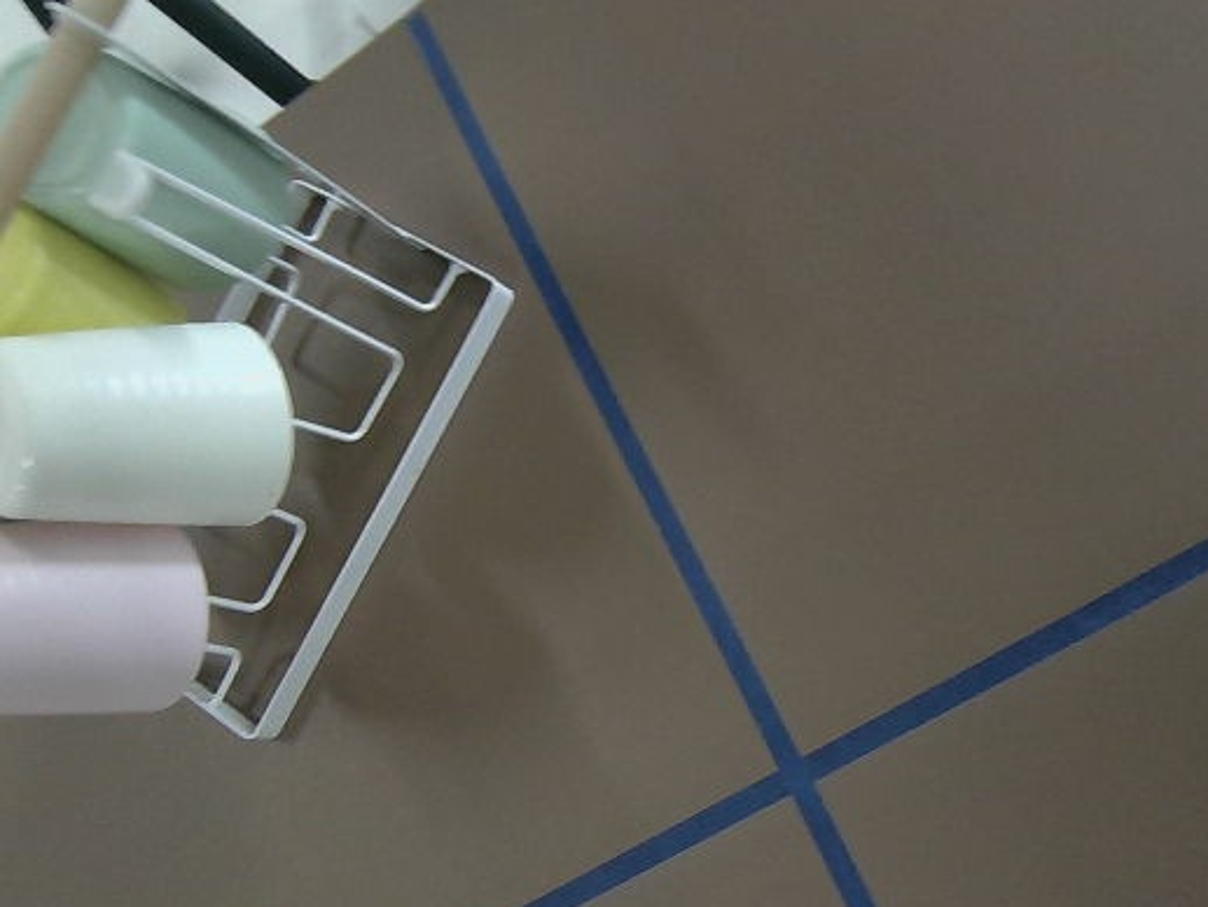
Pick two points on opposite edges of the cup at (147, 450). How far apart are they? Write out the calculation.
Physical span: about 6.5 cm
Edge pixels: (147, 328), (147, 522)
Apparent span = 522 - 328 = 194 px
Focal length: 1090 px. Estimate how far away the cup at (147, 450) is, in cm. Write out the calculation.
Distance from the camera = focal length * physical span / apparent span = 1090 * 6.5 / 194 = 36.5 cm
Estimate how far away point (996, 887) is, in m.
0.374
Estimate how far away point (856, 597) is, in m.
0.405
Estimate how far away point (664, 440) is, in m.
0.439
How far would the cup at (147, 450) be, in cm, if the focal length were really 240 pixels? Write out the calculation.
Distance from the camera = focal length * physical span / apparent span = 240 * 6.5 / 194 = 8.0 cm
